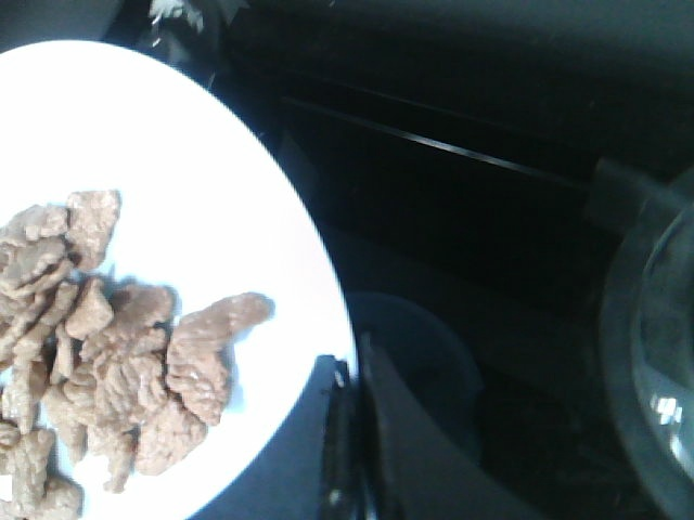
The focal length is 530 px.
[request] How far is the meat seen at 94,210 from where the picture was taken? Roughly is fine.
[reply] About 0.14 m.
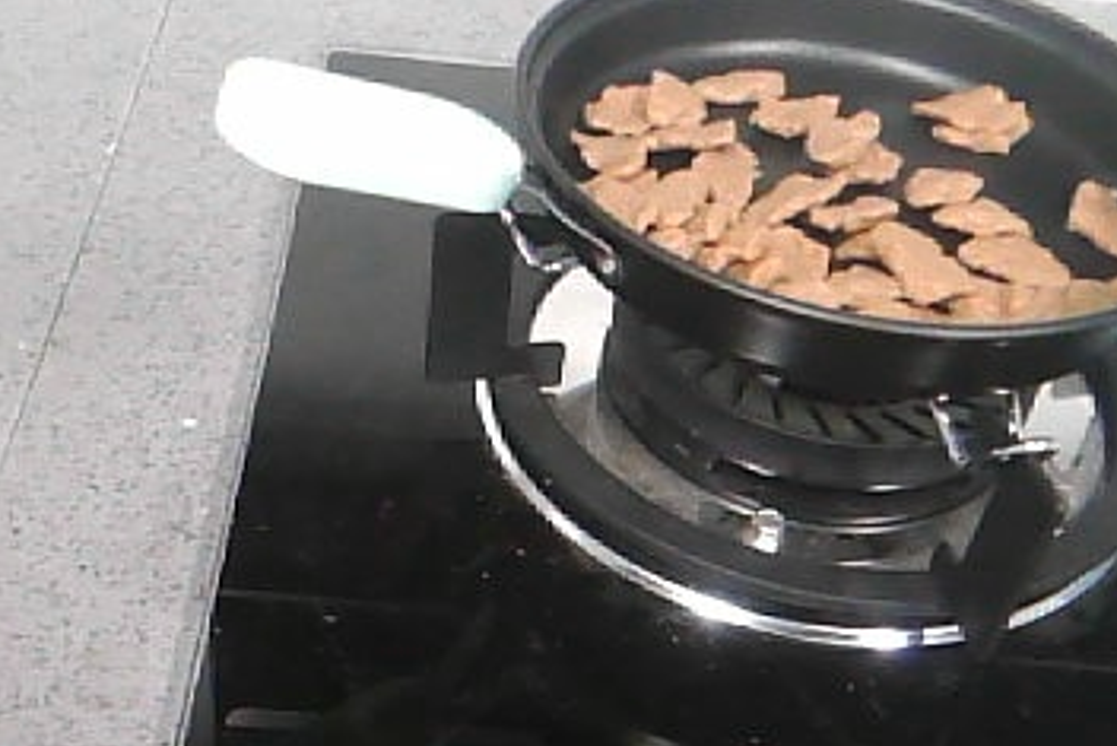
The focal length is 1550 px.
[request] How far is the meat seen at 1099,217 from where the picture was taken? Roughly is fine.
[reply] About 0.38 m.
